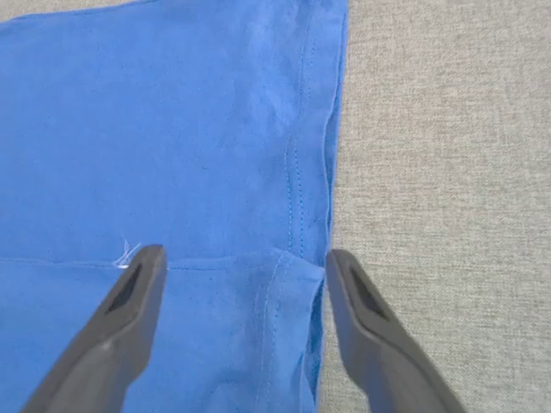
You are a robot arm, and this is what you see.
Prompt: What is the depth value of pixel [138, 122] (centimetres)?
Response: 22.0 cm

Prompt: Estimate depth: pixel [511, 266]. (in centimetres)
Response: 16.4 cm

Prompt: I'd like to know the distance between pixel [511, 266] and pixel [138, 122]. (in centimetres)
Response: 18.3 cm

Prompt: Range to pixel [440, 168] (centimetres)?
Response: 18.0 cm

